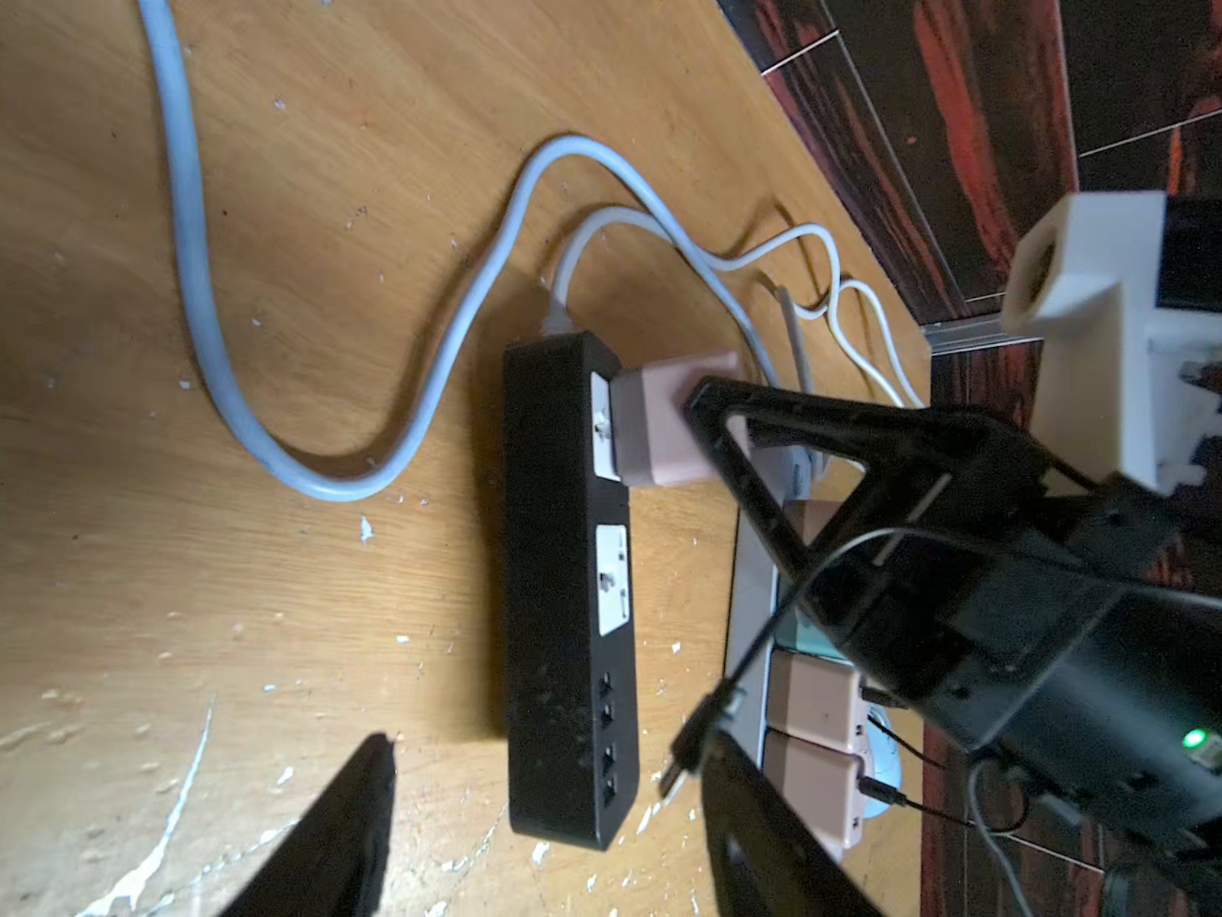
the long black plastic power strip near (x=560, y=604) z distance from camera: 17 centimetres
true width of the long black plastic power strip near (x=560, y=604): 5 centimetres
